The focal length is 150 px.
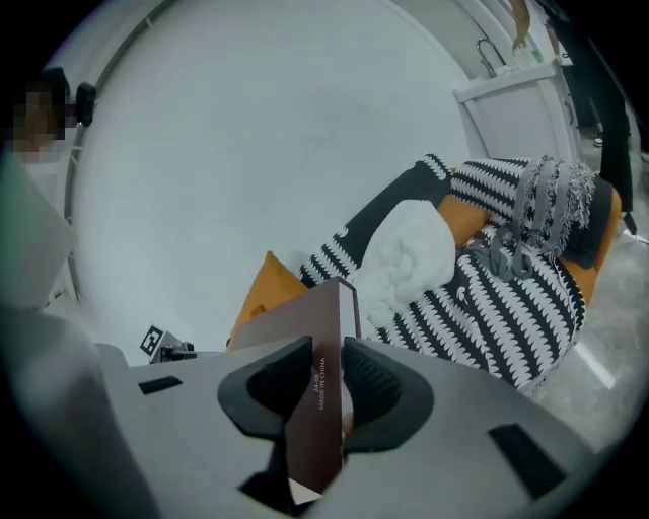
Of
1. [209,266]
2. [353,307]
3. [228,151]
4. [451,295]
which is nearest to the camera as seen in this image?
[353,307]

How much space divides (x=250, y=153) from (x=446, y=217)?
0.775 m

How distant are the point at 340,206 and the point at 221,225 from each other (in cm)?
52.0

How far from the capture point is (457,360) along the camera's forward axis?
0.851 feet

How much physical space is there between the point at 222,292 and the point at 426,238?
0.931 metres

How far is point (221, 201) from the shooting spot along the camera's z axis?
21.23 inches

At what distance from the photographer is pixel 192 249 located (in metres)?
0.589

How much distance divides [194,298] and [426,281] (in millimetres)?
1103

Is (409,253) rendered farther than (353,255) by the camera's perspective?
No

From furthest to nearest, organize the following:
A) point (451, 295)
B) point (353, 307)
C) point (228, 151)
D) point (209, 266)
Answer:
1. point (209, 266)
2. point (228, 151)
3. point (451, 295)
4. point (353, 307)

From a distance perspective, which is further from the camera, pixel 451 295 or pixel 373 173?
pixel 373 173

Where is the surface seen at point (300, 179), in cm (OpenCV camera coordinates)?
(-11.4, -32.6, 55.9)

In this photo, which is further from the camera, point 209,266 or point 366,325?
point 209,266

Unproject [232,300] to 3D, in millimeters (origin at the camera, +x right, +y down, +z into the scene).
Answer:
(-513, 205, 723)

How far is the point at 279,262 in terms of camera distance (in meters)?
0.580

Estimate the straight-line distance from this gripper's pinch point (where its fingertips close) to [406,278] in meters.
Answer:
0.438

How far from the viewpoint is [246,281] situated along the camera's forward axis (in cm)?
69.1

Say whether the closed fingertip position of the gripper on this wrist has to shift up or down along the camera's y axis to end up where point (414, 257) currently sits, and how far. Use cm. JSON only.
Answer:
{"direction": "up", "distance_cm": 6.6}

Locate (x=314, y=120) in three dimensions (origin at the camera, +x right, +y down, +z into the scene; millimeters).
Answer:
(-56, -551, 467)

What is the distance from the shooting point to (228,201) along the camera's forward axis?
54.5cm

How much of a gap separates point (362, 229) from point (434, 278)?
31.4 cm

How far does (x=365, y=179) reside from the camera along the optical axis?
580 millimetres

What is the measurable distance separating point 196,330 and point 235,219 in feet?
2.746

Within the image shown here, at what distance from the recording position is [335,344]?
4.12 inches

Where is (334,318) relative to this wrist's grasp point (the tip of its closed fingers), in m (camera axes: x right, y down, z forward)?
(0.011, -0.009, 0.008)

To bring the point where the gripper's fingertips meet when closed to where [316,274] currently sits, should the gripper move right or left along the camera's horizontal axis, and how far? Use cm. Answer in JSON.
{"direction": "left", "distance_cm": 4.6}

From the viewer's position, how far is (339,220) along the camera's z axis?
638 millimetres
